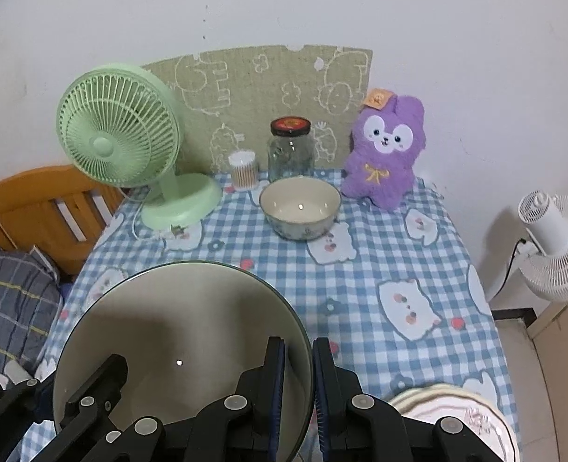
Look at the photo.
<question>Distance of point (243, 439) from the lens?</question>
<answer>Approximately 6.2 cm</answer>
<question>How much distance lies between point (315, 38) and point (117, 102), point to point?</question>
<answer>Approximately 34.8 cm</answer>
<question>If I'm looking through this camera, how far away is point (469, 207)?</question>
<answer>Approximately 65.7 cm</answer>
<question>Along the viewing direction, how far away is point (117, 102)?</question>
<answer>Approximately 30.0 cm</answer>
